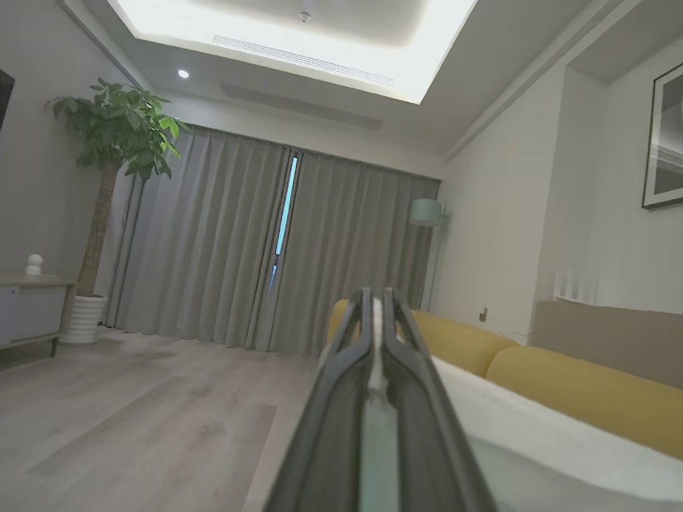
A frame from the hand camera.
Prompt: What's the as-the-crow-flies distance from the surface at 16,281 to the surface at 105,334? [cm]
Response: 129.8

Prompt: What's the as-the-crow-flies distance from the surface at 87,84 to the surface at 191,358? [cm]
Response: 213.5

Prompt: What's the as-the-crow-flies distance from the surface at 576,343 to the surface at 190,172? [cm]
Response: 342.5

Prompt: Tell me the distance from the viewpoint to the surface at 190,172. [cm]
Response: 348.3

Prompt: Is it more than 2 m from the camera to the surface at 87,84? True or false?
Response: True.

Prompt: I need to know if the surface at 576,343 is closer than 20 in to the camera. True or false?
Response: False.

